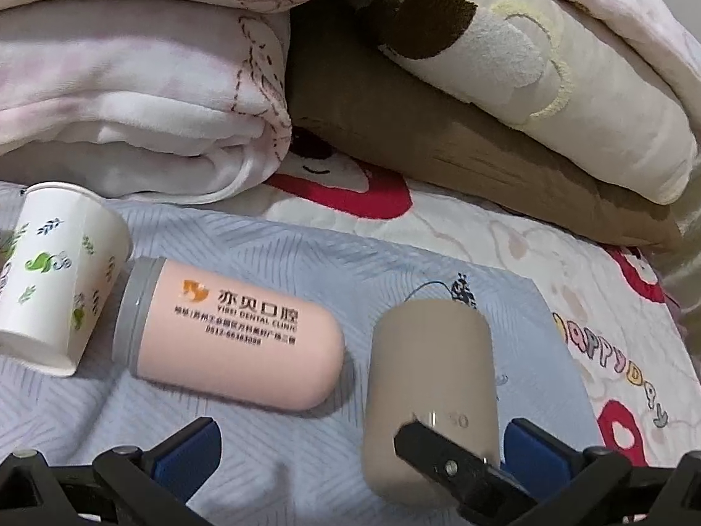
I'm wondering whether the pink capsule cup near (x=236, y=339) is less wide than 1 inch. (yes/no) No
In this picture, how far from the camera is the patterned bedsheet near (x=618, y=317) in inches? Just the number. 22.0
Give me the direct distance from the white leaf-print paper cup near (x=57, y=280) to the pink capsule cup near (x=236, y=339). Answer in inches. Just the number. 3.7
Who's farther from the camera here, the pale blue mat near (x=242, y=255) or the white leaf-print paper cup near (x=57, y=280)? pale blue mat
